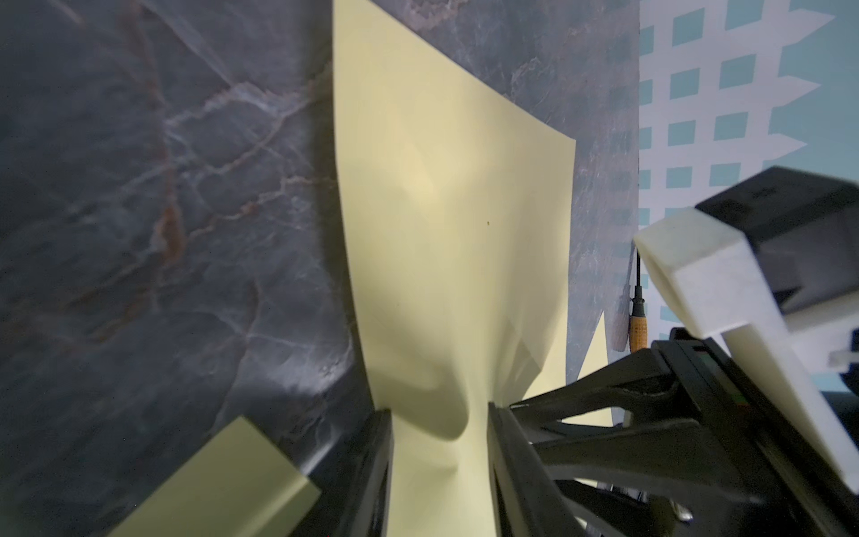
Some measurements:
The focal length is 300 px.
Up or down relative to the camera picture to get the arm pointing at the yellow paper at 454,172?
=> up
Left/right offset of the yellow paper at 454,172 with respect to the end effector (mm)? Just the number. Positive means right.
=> +8
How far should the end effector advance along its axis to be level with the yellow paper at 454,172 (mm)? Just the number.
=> 49
